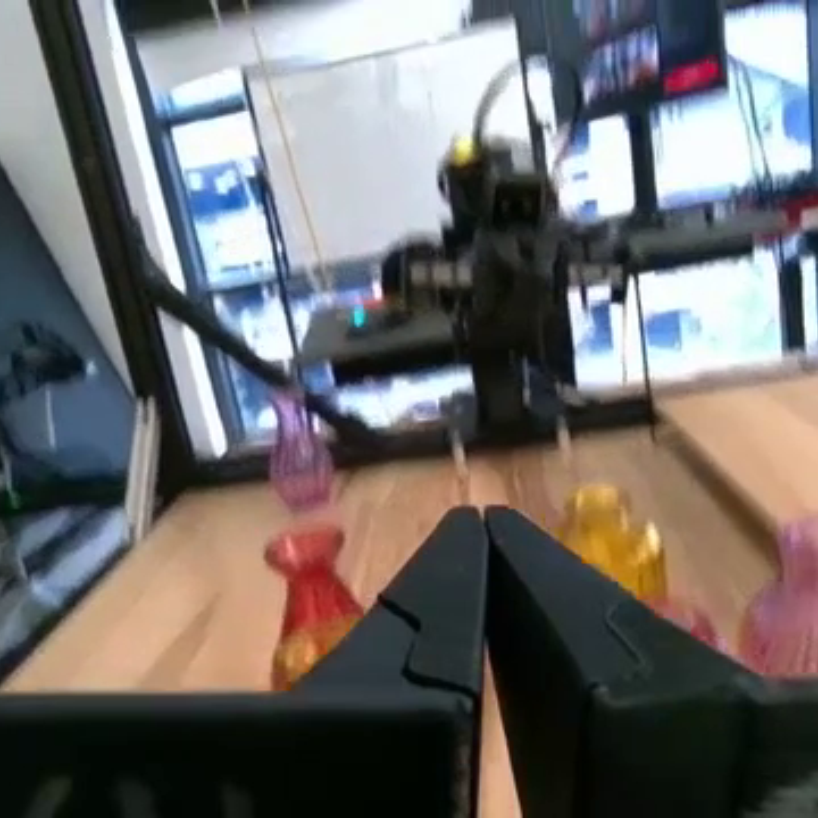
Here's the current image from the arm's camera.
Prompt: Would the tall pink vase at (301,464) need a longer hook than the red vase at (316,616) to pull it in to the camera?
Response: Yes.

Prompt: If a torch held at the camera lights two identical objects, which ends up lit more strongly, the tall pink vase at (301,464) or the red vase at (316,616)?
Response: The red vase.

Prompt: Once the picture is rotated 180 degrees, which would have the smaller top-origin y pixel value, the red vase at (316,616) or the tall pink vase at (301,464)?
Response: The red vase.

